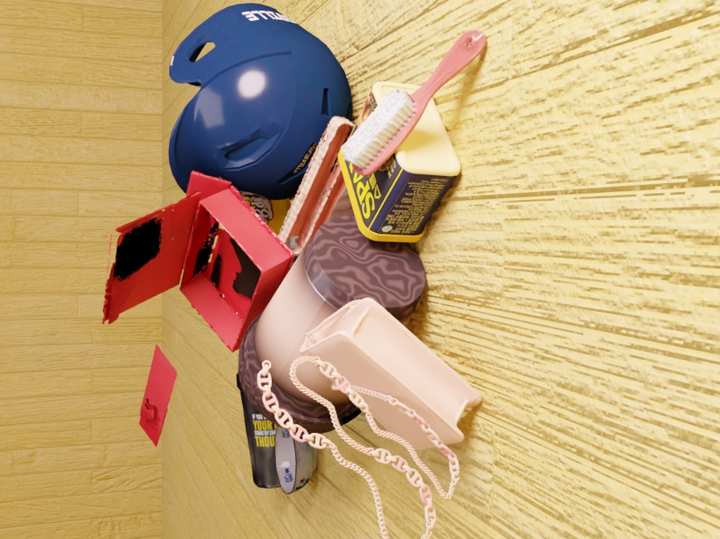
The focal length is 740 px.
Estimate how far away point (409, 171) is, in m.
0.735
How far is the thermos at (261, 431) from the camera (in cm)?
125.3
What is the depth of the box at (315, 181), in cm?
91.3
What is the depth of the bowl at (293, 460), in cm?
115.2
